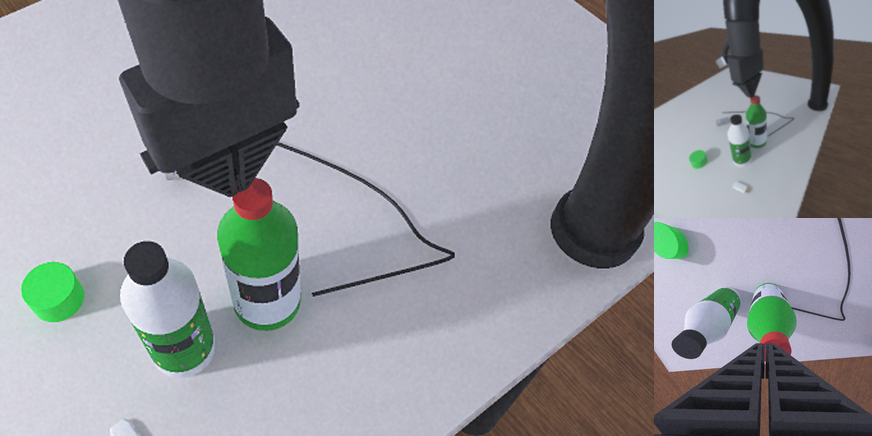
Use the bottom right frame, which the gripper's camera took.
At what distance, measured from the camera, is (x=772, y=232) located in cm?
21.8

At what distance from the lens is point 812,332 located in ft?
1.046

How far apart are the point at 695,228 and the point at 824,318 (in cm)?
32.0

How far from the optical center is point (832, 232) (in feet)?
0.715

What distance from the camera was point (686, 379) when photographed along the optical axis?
4.490 ft

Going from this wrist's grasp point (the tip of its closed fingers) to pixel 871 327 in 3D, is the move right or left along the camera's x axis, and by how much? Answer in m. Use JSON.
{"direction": "right", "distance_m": 0.272}

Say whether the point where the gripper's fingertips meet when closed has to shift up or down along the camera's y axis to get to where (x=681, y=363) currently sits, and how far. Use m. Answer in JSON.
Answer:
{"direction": "down", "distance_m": 0.092}

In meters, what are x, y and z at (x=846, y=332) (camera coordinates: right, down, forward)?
(0.216, 0.014, 0.318)

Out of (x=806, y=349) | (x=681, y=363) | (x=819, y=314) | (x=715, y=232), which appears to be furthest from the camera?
(x=681, y=363)

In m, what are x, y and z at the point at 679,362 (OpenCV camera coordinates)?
(-0.251, 0.106, 0.370)

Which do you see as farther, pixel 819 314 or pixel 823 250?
pixel 819 314

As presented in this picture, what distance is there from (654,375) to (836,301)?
1816 mm

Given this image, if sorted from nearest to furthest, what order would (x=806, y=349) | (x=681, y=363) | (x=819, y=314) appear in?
1. (x=819, y=314)
2. (x=806, y=349)
3. (x=681, y=363)

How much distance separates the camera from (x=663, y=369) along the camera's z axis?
129.5cm

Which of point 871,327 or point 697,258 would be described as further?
point 871,327

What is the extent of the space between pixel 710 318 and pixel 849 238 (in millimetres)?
277

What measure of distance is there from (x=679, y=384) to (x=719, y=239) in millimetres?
1700

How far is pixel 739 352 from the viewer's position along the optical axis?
13.83 inches

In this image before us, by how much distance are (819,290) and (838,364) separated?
1.276 meters

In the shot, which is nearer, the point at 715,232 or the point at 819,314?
the point at 715,232

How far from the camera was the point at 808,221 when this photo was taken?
0.211 m

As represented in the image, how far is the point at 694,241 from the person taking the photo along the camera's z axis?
22.5 centimetres

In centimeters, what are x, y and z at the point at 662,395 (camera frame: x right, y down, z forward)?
(-123.8, 84.4, 151.4)

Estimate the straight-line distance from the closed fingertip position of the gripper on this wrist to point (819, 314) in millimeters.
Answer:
238

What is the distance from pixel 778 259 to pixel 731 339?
222mm

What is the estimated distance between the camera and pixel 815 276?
9.98 inches

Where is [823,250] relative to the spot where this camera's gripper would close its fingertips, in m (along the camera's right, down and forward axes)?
(0.112, -0.165, 0.127)
